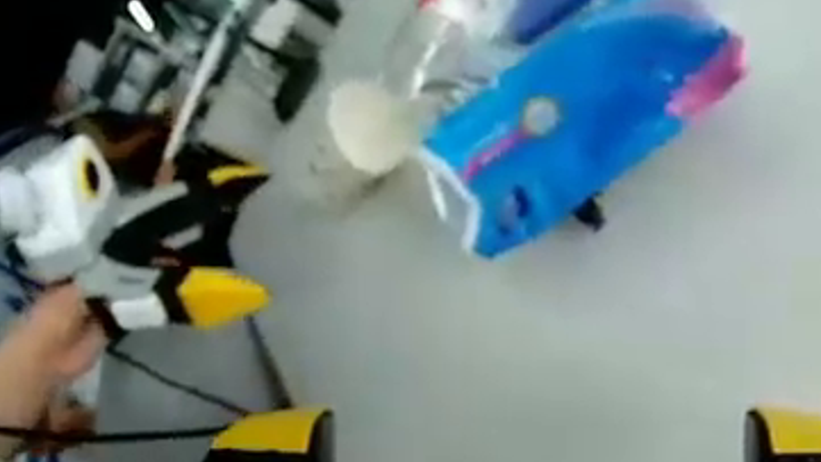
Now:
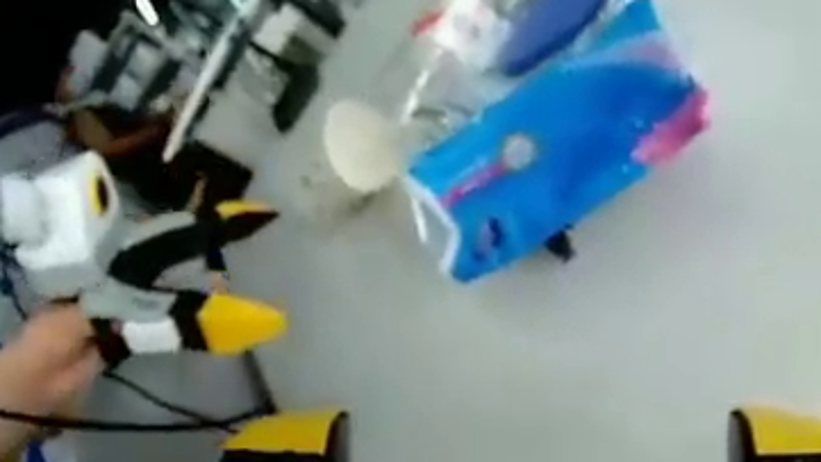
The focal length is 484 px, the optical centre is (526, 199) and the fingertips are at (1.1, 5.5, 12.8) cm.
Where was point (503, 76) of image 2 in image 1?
[514, 43]
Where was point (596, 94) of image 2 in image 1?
[620, 50]
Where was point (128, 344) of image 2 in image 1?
[118, 322]
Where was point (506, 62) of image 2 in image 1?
[516, 30]
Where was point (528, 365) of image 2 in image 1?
[560, 343]
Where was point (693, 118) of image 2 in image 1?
[729, 68]
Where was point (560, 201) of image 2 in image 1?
[590, 164]
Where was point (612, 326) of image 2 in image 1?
[649, 297]
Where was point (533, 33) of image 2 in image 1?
out of view
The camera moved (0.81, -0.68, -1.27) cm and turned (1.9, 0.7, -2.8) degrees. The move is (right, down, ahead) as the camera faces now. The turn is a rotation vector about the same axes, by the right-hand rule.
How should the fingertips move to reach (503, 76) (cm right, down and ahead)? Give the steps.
Match in image 1: (514, 43)
Lens distortion: too large to triangulate
Depth by eye ≈ 29.3 cm
Right of the camera ≈ -1.4 cm
Down from the camera ≈ -7.7 cm
Offset = (right, down, depth) - fingertips = (-1.4, -7.7, 29.3) - (1.1, 5.5, 12.8) = (-2.5, -13.2, 16.5) cm
Between the fingers? no
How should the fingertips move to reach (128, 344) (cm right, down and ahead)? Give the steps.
Match in image 1: (118, 322)
Lens distortion: too large to triangulate
Depth by eye ≈ 17.5 cm
Right of the camera ≈ -20.2 cm
Down from the camera ≈ 7.4 cm
Offset = (right, down, depth) - fingertips = (-20.2, 7.4, 17.5) - (1.1, 5.5, 12.8) = (-21.3, 1.9, 4.7) cm
Between the fingers? no
